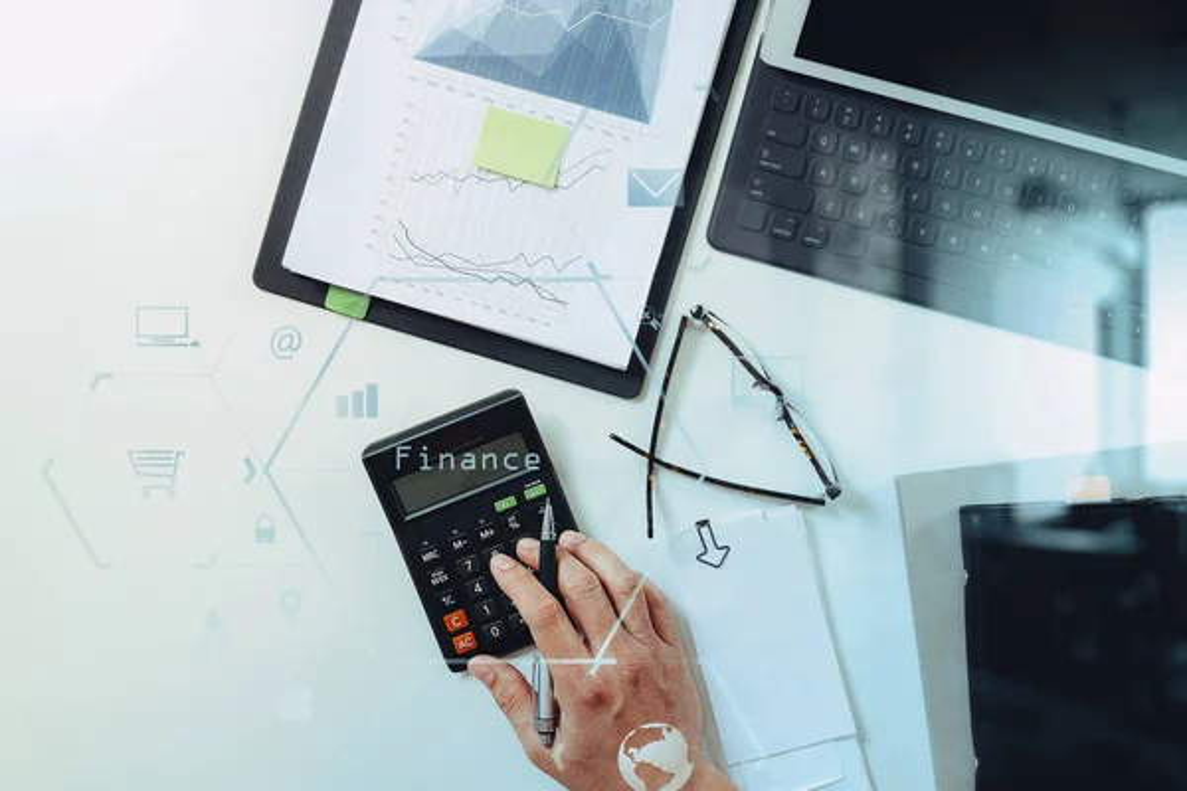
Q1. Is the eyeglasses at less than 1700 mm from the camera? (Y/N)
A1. Y.

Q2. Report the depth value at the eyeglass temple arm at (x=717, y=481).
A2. 895 mm.

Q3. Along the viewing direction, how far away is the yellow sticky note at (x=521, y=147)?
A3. 886 mm.

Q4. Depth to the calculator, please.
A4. 882 mm.

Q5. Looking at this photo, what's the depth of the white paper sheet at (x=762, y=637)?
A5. 890 mm.

